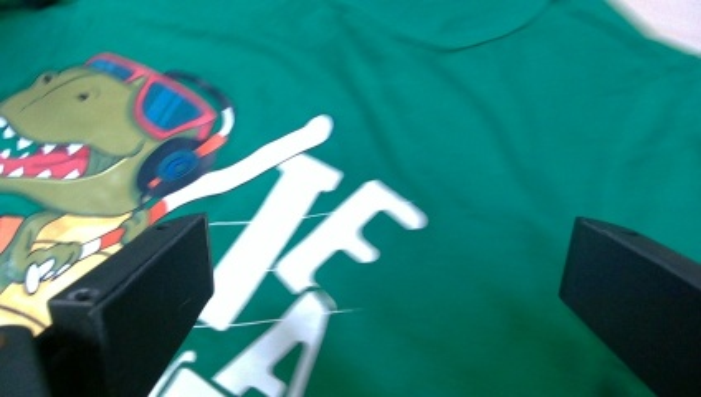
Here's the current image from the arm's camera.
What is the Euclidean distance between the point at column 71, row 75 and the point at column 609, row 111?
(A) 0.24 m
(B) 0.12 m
A
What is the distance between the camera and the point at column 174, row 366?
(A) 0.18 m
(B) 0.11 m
B
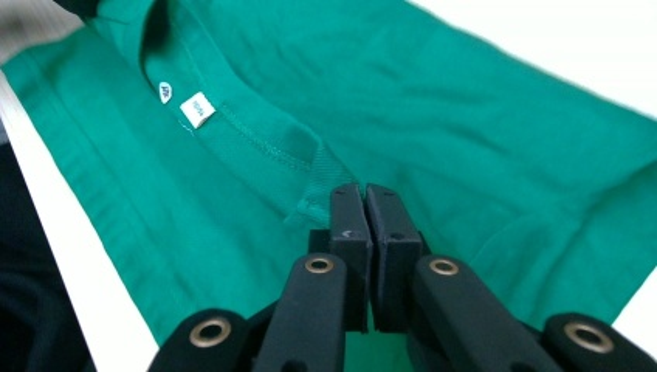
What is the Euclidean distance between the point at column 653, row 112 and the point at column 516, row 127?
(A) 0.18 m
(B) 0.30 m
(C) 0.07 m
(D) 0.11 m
C
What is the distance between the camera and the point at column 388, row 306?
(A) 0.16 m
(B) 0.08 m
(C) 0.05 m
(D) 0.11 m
B
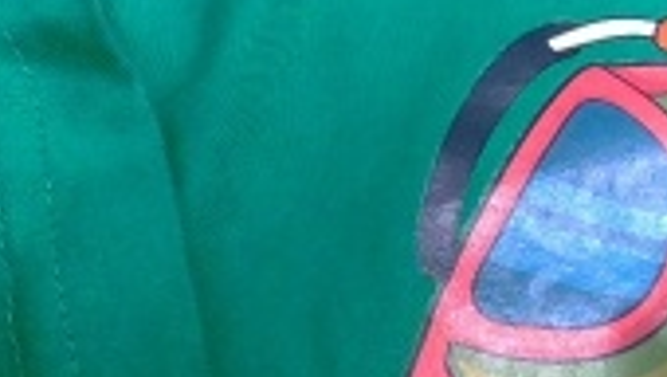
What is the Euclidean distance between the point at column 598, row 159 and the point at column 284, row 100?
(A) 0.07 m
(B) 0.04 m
B
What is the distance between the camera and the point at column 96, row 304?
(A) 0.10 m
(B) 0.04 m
A
